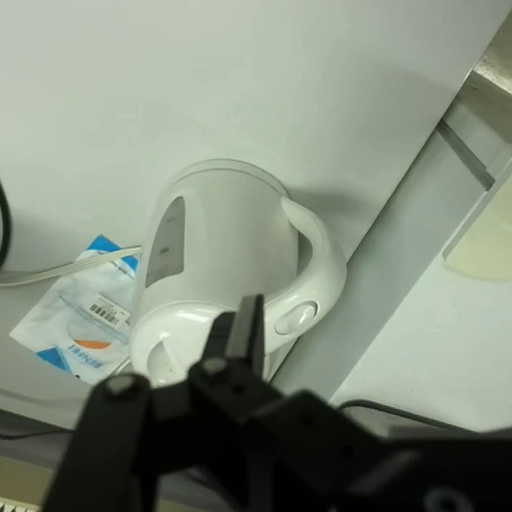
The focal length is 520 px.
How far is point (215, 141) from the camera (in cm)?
54.9
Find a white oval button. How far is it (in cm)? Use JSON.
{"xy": [296, 318], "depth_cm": 38.9}
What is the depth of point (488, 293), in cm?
47.0
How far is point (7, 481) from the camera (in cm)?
60.4
